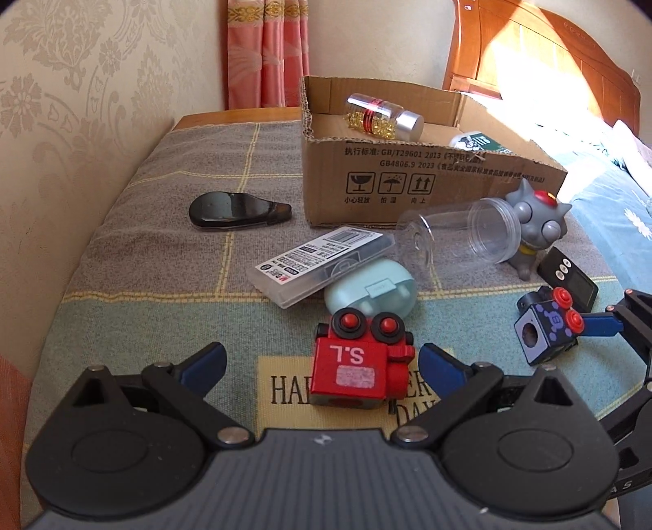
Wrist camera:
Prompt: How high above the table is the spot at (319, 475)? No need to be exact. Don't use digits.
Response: four inches

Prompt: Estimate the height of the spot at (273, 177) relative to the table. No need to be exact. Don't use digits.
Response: zero inches

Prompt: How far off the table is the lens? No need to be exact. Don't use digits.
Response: six inches

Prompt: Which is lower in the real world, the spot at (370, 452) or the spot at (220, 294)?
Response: the spot at (220, 294)

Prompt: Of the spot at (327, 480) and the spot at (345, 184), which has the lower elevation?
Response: the spot at (345, 184)

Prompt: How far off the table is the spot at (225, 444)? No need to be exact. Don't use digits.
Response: four inches

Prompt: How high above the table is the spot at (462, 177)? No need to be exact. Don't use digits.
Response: two inches

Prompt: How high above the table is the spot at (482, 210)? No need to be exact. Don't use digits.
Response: two inches

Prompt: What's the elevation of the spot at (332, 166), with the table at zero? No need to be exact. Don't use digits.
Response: two inches

